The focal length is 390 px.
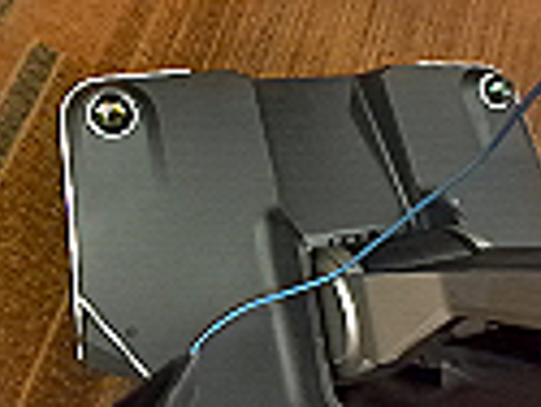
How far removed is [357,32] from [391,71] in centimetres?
39.1

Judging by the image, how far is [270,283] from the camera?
16.45 inches

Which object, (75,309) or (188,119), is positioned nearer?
(75,309)

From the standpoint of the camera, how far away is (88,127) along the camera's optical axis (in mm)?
416

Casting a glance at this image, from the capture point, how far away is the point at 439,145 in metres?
0.56

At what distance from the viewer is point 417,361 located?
0.35m

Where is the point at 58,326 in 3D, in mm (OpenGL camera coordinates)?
(-352, -205, -634)

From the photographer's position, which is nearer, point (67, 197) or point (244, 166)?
point (67, 197)

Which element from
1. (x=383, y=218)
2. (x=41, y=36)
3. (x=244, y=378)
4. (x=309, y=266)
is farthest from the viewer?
(x=41, y=36)

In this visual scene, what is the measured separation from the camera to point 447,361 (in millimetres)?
288

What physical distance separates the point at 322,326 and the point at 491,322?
169mm

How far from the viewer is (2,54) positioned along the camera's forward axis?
2.158 feet

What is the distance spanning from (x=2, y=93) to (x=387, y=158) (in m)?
0.64

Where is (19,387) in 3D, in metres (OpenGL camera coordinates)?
(-0.401, -0.294, -0.607)

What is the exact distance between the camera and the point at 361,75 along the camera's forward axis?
1.929 ft

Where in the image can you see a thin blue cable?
(396,227)

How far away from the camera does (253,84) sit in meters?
0.49

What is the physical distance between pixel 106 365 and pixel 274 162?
297 mm
